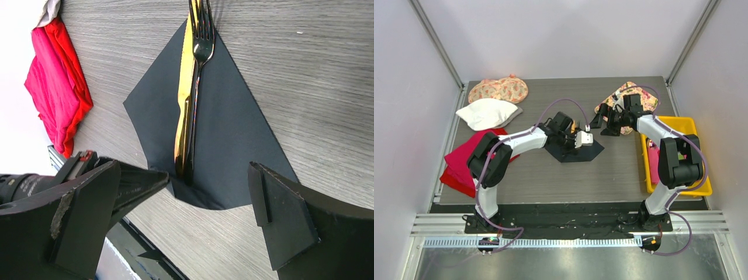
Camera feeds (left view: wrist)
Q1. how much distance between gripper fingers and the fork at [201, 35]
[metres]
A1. 0.137 m

